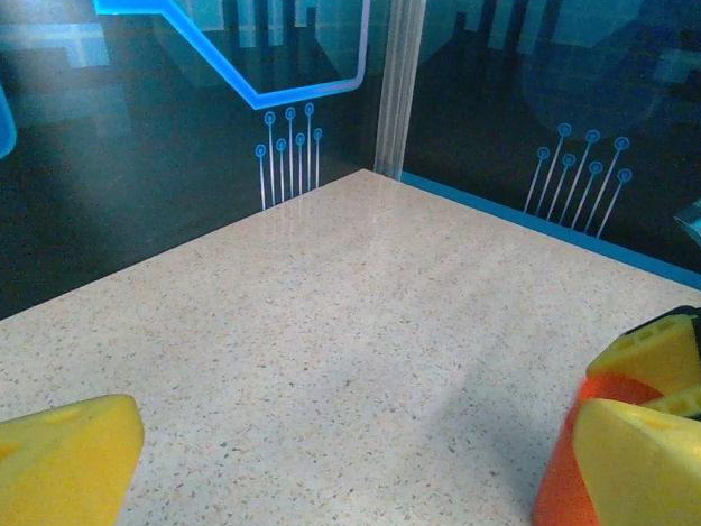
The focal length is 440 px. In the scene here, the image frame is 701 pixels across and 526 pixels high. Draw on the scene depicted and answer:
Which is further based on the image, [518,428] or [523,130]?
[523,130]

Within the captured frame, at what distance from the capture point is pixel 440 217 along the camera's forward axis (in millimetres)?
637

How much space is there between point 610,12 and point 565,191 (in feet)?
0.746

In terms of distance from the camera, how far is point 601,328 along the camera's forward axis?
0.449 metres

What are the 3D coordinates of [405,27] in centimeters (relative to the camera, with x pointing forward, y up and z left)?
(66.5, 36.1, -8.4)

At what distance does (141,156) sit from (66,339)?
19.3cm

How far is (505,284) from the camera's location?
504mm

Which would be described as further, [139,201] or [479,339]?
[139,201]

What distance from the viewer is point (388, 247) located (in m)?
0.556

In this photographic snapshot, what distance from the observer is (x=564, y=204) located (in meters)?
0.643

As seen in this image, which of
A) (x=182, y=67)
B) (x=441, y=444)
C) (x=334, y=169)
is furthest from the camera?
(x=334, y=169)

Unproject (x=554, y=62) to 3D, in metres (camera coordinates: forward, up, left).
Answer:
(0.578, 0.268, -0.273)

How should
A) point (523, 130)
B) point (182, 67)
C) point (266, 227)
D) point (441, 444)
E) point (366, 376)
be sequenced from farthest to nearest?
point (523, 130), point (266, 227), point (182, 67), point (366, 376), point (441, 444)

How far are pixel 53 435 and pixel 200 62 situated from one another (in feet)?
1.544

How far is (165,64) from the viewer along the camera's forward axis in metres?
0.431

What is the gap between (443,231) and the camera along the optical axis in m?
0.601

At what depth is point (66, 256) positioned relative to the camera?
0.425 metres

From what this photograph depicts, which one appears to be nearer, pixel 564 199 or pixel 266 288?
pixel 266 288

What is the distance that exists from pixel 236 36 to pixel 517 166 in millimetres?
437

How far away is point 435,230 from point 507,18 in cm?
30.7

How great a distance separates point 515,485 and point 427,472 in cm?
6.1

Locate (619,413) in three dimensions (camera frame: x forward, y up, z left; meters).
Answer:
(0.080, -0.028, -0.050)

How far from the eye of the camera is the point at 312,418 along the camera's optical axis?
13.19 inches
